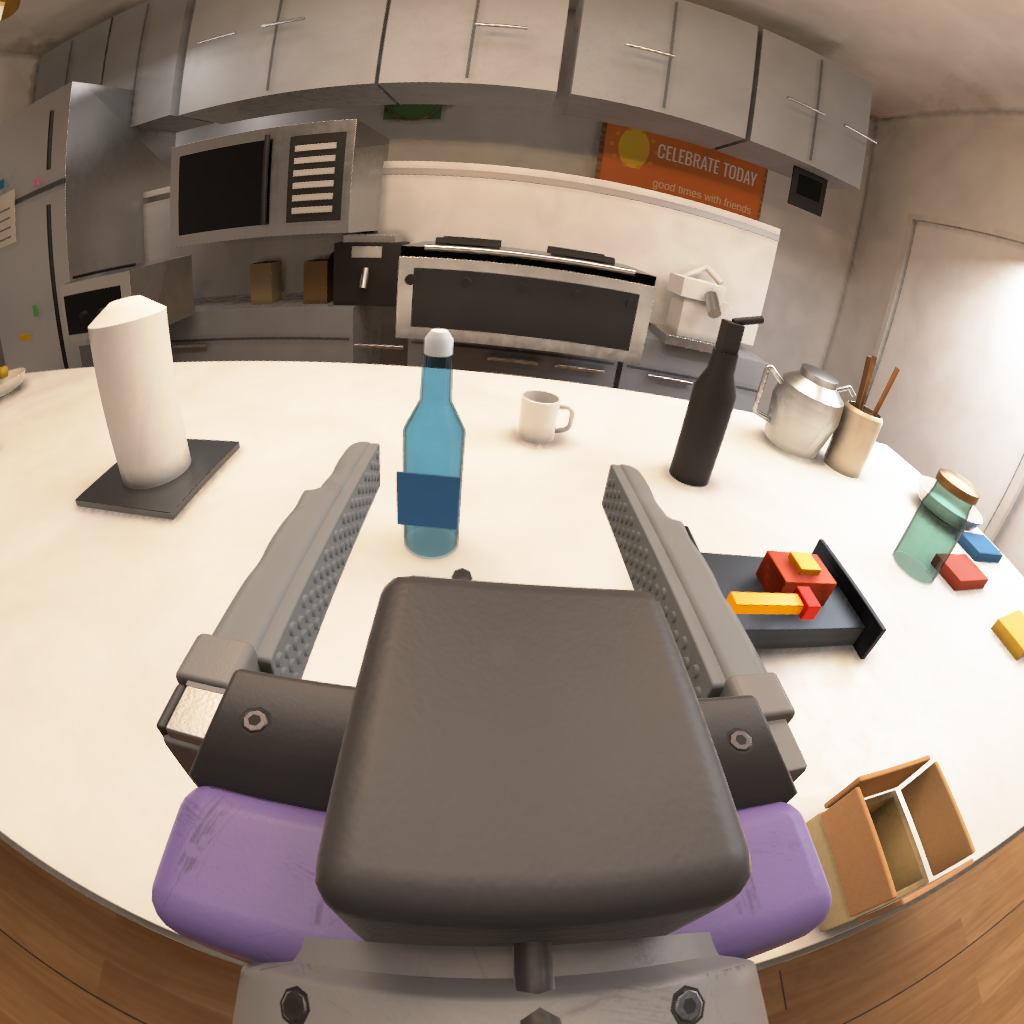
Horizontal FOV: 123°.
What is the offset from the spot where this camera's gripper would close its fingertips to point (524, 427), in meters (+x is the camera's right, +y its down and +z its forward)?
(0.033, -0.164, 0.823)

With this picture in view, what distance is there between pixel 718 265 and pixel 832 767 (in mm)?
2651

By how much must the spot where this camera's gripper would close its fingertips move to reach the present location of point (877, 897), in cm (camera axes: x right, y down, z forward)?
(30.0, 32.3, 4.3)

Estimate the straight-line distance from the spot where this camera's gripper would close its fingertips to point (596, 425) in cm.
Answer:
101.0

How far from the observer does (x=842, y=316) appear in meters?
3.066

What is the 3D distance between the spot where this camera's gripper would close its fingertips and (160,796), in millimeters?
459

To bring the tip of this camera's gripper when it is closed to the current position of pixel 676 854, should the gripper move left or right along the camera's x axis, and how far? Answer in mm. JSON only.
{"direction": "right", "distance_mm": 18}

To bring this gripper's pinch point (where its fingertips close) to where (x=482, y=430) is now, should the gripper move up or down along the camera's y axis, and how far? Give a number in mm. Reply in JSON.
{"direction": "up", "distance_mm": 165}

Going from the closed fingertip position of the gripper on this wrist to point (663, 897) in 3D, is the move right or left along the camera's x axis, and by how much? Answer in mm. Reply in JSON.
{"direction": "right", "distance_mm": 16}

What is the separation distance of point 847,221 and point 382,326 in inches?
151.25

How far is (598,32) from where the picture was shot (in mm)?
1462

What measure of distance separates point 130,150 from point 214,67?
2.421ft

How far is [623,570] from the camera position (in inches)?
27.11

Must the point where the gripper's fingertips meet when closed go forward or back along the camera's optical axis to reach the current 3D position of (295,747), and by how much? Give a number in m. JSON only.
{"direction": "back", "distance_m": 0.117}

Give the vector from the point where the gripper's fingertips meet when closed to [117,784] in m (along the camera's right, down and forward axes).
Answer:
(-0.385, 0.284, 0.135)

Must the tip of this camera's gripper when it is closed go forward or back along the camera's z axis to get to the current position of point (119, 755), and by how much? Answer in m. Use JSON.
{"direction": "forward", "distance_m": 0.161}

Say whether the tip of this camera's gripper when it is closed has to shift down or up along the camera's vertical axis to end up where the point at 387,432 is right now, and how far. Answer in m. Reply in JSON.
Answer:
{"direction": "up", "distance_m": 0.155}

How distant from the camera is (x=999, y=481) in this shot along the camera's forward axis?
1.600 meters

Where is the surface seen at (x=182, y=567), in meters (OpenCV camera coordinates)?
(-0.472, 0.079, 0.569)

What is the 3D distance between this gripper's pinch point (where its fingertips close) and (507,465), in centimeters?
74.9
